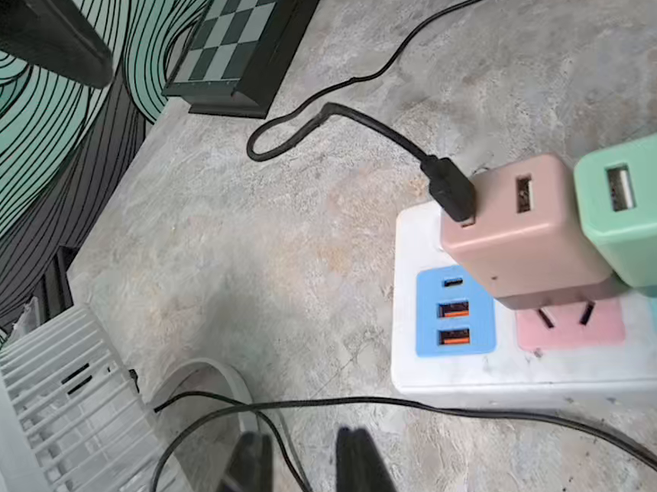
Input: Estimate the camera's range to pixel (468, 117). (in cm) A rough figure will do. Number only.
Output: 29
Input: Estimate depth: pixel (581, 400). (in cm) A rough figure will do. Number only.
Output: 21
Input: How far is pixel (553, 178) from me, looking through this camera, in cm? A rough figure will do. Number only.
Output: 16
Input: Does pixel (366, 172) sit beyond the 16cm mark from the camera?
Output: yes
